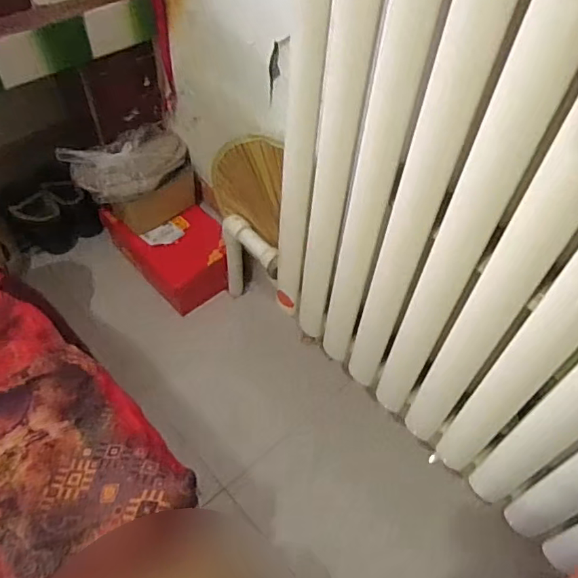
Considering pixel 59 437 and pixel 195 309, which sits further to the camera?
pixel 195 309

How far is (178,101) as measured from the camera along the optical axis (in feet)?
3.33

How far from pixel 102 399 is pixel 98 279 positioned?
0.59 metres

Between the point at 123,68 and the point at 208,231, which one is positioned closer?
the point at 123,68

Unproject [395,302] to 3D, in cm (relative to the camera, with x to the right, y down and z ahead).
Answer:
(13.5, 1.7, 66.1)

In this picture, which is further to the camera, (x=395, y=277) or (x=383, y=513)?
(x=383, y=513)

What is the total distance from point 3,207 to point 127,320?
374mm

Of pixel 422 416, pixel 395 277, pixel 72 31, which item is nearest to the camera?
pixel 395 277

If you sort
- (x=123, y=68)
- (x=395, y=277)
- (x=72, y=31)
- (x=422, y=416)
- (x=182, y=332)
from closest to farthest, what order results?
(x=395, y=277) < (x=422, y=416) < (x=72, y=31) < (x=123, y=68) < (x=182, y=332)

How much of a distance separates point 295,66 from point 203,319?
2.165 ft

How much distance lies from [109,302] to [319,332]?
503 mm

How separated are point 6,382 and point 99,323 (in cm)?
47.1

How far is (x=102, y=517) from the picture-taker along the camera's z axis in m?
0.52

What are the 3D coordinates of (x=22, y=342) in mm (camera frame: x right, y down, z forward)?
(-327, 65, 636)

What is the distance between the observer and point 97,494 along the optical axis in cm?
53.4

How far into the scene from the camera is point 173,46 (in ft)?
3.10

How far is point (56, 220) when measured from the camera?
1.17 metres

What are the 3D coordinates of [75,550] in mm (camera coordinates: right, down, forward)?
(-210, 257, 511)

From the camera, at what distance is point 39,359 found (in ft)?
2.00

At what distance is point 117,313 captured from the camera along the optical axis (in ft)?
3.58

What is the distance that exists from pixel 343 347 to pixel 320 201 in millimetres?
257

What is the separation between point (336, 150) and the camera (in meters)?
0.60

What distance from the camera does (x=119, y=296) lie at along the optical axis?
110.9cm
